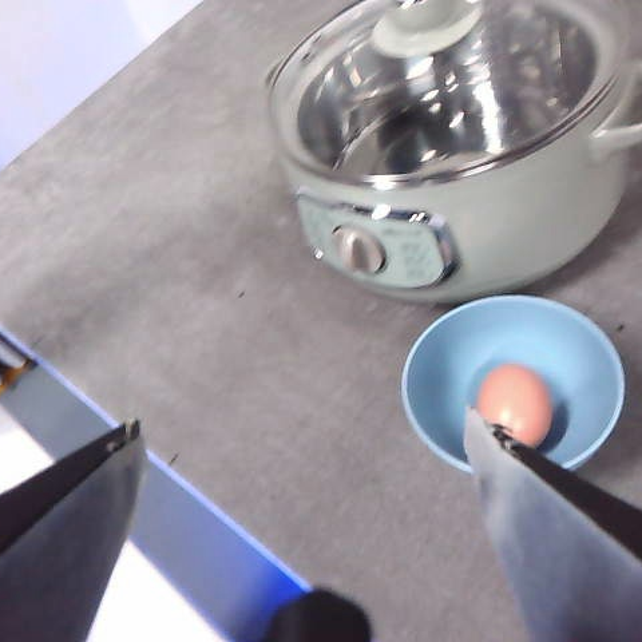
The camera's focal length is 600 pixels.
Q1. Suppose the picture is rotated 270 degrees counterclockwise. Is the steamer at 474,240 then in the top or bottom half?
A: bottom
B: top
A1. A

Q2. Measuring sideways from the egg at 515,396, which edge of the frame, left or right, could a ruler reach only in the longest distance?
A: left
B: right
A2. A

